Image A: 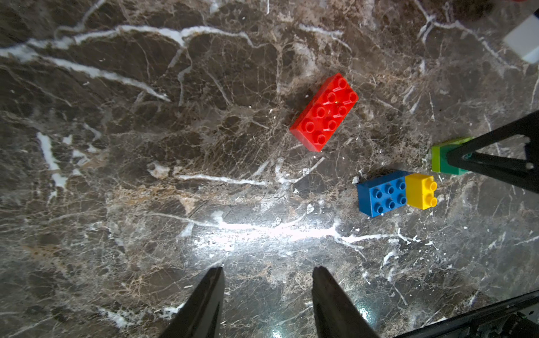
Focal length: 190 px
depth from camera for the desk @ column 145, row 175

0.158 m

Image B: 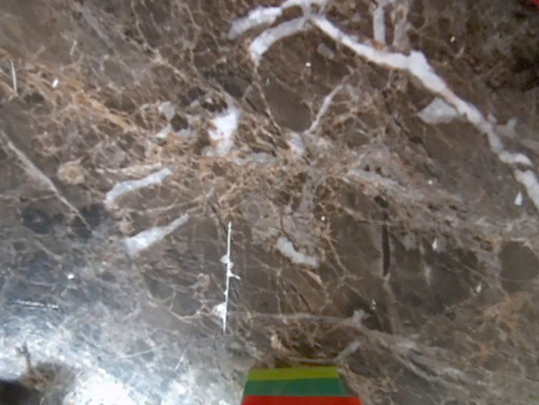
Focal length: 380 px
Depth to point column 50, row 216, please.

0.136 m

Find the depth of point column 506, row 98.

0.134 m

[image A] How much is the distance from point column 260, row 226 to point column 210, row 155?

0.083 m

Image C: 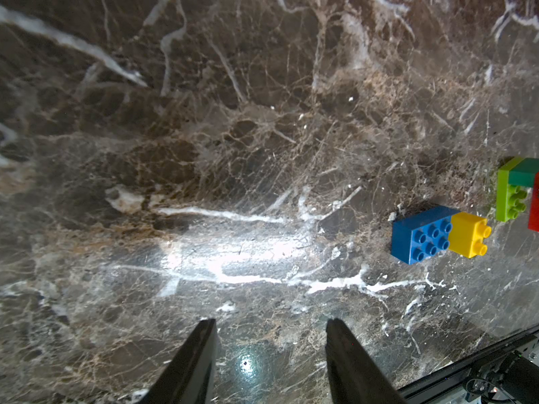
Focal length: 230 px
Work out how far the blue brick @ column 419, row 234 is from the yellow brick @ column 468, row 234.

0.045 m

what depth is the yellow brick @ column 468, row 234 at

0.191 m

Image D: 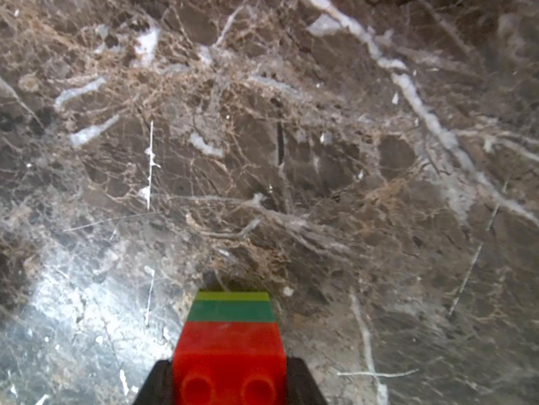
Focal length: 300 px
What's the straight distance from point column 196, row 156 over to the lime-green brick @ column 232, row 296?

0.057 m

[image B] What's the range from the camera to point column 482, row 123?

0.134 m

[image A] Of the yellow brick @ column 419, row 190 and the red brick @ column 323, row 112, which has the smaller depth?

the red brick

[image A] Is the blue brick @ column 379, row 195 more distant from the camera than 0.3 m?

nope

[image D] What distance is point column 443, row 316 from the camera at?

0.143 m

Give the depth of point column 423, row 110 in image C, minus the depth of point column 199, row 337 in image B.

0.051 m

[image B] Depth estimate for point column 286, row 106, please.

0.136 m

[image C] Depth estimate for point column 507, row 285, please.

0.336 m

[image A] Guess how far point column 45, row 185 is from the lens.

0.140 m

